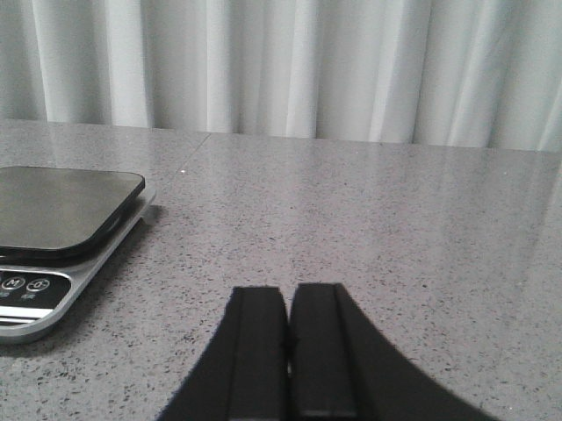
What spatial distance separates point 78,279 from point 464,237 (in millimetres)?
321

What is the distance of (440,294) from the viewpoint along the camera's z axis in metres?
0.308

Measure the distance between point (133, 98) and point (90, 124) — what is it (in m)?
0.098

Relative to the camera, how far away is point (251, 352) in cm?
7.9

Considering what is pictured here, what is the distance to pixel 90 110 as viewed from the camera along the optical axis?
2.421 feet

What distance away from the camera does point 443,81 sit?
0.684 meters

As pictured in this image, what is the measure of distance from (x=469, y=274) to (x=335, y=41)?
0.459 meters

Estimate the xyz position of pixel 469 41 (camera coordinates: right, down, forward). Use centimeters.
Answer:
(28.8, -23.9, 65.8)

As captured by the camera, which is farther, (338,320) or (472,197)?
(472,197)

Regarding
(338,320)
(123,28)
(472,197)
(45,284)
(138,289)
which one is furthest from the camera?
(123,28)

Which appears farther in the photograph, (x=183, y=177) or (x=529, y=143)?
(x=529, y=143)

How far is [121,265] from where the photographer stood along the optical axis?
1.054ft

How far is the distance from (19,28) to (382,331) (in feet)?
2.427

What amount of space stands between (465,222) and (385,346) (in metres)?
0.388

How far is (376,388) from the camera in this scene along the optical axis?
0.067m

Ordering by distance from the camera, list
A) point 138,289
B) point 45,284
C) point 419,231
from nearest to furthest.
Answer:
1. point 45,284
2. point 138,289
3. point 419,231

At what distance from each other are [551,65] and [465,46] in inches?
5.35

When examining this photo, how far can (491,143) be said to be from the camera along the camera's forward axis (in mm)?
720

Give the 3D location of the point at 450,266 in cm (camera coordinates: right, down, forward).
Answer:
(13.8, 5.3, 34.6)

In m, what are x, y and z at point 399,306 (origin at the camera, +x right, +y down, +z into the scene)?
(0.082, 0.072, 0.292)

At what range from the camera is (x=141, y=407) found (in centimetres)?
20.7

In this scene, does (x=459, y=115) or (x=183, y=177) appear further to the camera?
(x=459, y=115)

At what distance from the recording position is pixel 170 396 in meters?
0.213
